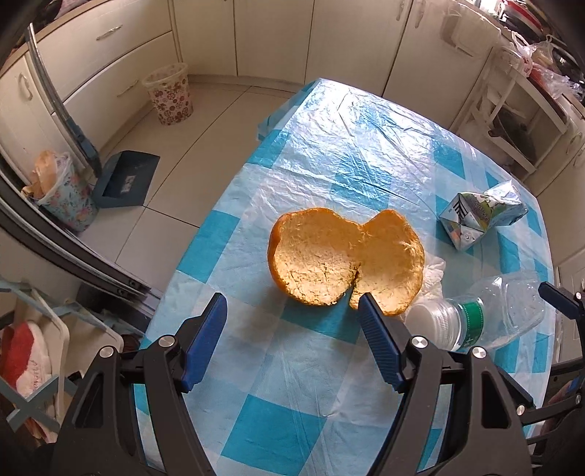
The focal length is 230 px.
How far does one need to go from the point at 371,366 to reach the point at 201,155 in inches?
33.65

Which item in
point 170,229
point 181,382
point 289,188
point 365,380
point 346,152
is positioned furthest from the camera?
point 170,229

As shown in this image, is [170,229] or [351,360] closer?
[351,360]

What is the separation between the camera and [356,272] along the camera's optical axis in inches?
6.11

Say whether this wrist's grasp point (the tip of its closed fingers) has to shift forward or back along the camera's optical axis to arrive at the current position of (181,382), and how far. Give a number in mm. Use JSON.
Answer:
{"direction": "back", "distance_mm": 73}

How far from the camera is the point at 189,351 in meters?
0.069

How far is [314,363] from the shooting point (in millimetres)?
130

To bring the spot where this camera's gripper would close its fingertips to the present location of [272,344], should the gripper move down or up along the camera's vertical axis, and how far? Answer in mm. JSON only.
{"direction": "down", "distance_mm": 33}

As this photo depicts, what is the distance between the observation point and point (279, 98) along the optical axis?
3.151 ft

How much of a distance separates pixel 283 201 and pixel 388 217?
0.272ft

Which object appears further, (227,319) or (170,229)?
(170,229)

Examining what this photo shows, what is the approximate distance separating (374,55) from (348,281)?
0.970 meters

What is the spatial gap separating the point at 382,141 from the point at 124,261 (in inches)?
29.58

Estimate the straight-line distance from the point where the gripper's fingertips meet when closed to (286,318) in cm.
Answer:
2.2

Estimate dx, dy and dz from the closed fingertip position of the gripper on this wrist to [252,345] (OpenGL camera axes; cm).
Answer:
(-2.4, -3.5, -0.1)

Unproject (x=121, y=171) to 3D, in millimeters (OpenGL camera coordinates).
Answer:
(-675, 264, -680)

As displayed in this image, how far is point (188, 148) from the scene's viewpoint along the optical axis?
2.570 feet

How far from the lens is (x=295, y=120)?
22.8 centimetres

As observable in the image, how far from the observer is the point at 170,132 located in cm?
82.7

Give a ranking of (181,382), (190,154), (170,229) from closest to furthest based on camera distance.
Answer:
(181,382) < (170,229) < (190,154)

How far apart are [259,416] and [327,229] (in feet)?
0.443

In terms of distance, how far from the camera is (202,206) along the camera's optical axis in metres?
0.675

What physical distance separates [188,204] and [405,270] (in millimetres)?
688

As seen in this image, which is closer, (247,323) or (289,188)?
(247,323)

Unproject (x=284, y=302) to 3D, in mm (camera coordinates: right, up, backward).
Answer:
(-5, -43, -146)

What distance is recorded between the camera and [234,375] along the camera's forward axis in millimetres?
122

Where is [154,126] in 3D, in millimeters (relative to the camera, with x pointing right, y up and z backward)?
(-662, 541, -846)
